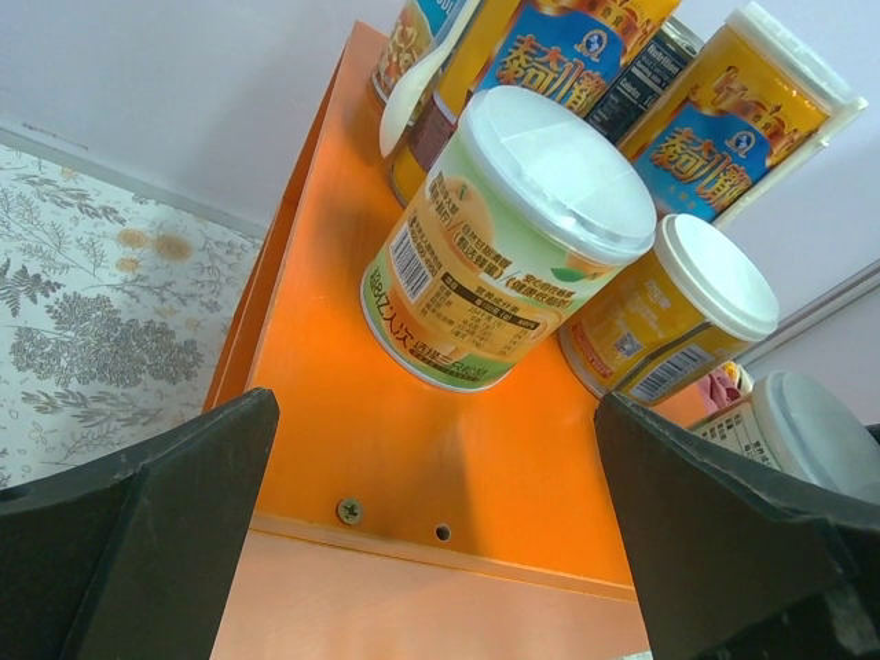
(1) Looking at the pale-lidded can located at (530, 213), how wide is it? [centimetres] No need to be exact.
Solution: approximately 7 cm
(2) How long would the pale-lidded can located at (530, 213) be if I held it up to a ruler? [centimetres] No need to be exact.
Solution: approximately 11 cm
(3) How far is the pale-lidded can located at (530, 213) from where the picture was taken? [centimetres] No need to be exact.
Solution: approximately 15 cm
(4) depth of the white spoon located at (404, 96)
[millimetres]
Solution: approximately 239 mm
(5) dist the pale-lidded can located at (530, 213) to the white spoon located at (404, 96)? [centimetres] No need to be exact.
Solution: approximately 12 cm
